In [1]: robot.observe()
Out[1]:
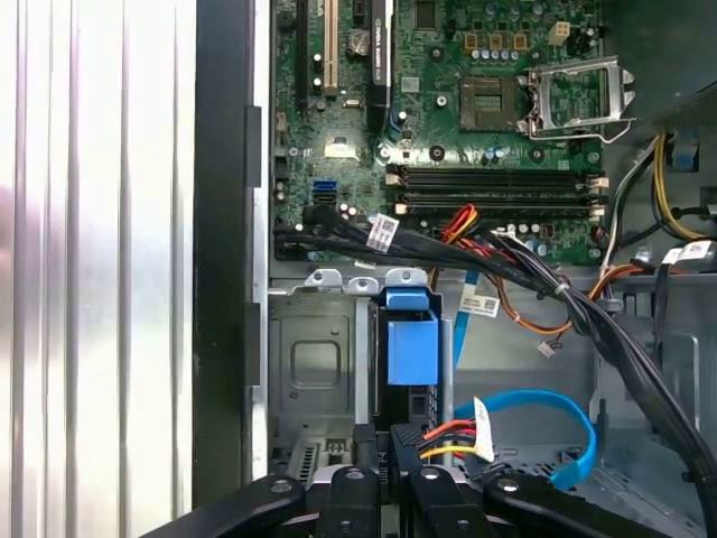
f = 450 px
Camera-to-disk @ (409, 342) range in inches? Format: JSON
{"answer_in": 7.2}

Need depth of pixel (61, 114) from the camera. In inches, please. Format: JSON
{"answer_in": 13.3}

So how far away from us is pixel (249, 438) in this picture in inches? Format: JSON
{"answer_in": 6.6}

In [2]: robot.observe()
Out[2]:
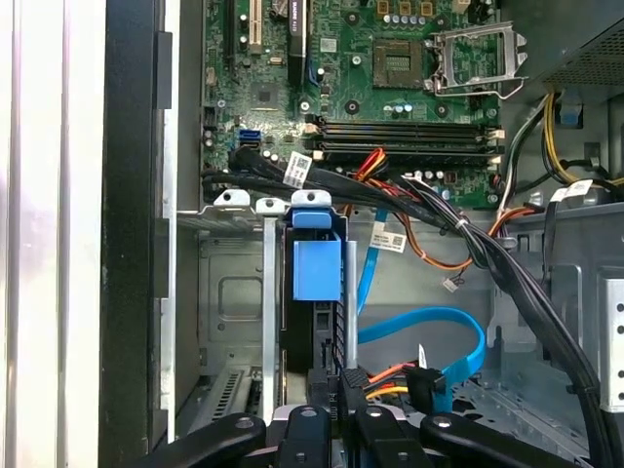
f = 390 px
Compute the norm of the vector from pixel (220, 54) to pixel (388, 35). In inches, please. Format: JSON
{"answer_in": 5.5}

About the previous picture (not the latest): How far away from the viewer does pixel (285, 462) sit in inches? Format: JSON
{"answer_in": 12.8}

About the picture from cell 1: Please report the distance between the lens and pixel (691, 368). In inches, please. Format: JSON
{"answer_in": 9.7}

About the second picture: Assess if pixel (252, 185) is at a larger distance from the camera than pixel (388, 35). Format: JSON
{"answer": false}

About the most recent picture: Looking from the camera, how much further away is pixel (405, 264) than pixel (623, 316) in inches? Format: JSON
{"answer_in": 6.2}

